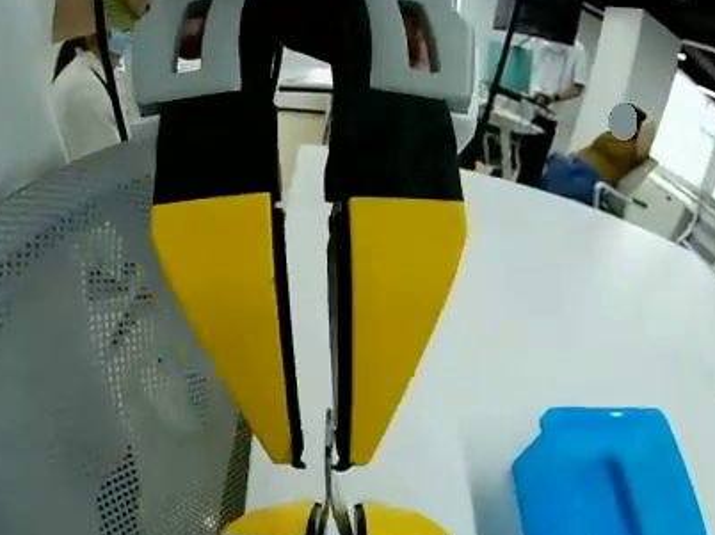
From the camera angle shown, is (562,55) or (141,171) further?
(562,55)

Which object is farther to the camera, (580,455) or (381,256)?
(580,455)

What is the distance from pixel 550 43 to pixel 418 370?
2.626 m

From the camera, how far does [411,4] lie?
2.79 inches

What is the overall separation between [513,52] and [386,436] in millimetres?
1963

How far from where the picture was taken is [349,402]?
59 mm

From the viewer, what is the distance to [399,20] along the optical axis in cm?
6.6

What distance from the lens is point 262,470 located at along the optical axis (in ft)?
0.569

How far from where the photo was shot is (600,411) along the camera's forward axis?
181mm

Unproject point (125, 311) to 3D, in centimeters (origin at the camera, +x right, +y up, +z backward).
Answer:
(-10.9, -1.8, -15.3)

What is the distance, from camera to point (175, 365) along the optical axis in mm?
174

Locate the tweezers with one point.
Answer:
(331,496)

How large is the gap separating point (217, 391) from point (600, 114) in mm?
4575

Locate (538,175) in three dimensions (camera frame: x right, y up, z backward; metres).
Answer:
(1.082, 0.584, -2.039)

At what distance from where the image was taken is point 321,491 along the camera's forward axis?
0.170 meters

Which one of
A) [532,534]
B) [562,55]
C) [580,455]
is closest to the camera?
[532,534]

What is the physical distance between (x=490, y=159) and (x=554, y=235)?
198.8cm

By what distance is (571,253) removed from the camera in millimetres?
489
